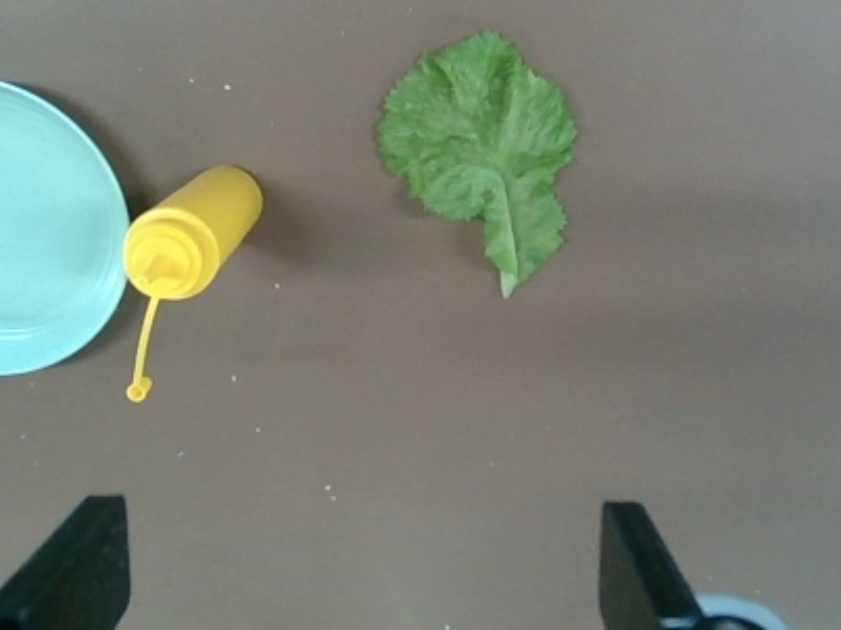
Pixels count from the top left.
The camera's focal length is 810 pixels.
> Alignment to the green lettuce leaf, two components please: lateral and vertical. Reply in plain English.
The horizontal and vertical correction to target the green lettuce leaf is 4.7 cm to the right and 8.0 cm up.
> Gripper-frame vertical error to the yellow squeeze bottle? Reply in plain English.
Looking through the wrist camera, the vertical separation between the gripper's forward line and the yellow squeeze bottle is 2.6 cm up.
> What forward advance puts the fingertips level with the green lettuce leaf? Reply in plain English.
Along the gripper's pointing direction, the green lettuce leaf lies ahead of the fingertips by 36.5 cm.
> Looking down from my wrist, is the yellow squeeze bottle off to my left?
Yes.
> How far does the arm still need to advance before the fingertips are even with the yellow squeeze bottle? Reply in plain English.
Projected onto the approach axis, the distance from the fingertips to the yellow squeeze bottle comes to 22.7 cm.
